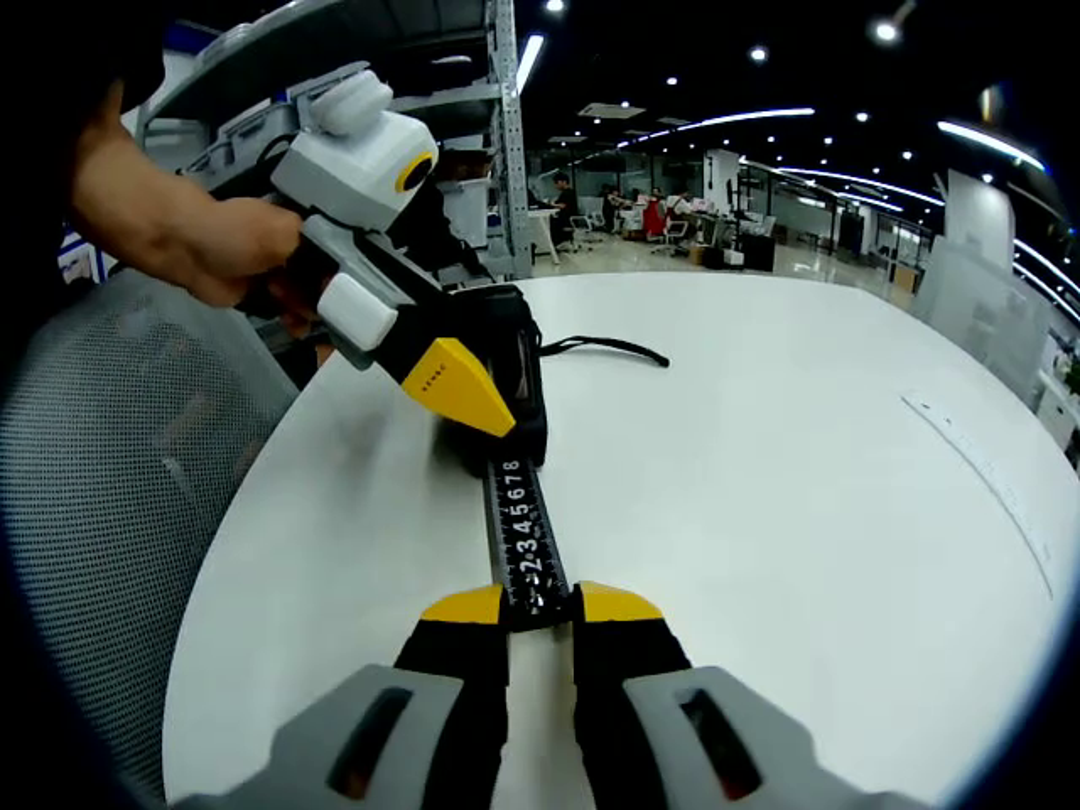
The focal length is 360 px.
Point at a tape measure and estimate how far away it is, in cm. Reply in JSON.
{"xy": [527, 561], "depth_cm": 12.6}
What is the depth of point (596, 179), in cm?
507.0
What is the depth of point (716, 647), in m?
0.101
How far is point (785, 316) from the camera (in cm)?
38.6
